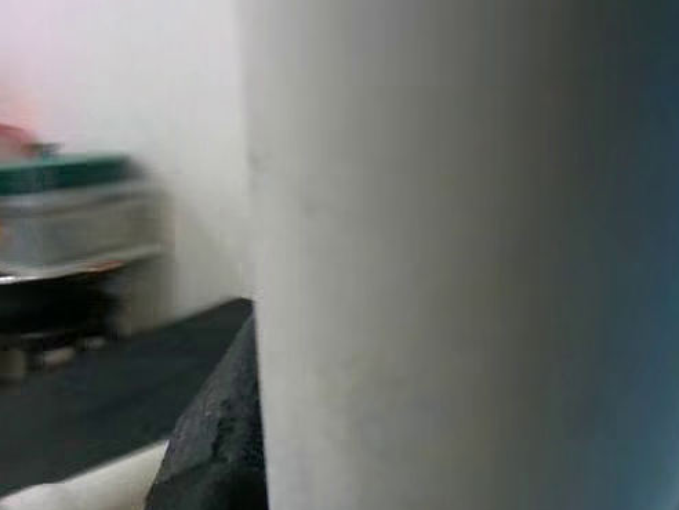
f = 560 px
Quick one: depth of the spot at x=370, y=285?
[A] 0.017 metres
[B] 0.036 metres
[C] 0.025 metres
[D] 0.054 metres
D
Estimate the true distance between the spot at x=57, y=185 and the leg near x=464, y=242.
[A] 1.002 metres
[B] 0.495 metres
A
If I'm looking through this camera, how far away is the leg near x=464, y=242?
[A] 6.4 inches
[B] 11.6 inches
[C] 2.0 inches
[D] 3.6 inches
C
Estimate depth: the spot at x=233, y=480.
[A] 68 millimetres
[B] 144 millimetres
A
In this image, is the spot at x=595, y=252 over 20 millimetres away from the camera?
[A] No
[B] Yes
B
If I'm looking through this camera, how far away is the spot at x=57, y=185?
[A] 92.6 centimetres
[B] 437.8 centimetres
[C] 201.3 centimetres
A
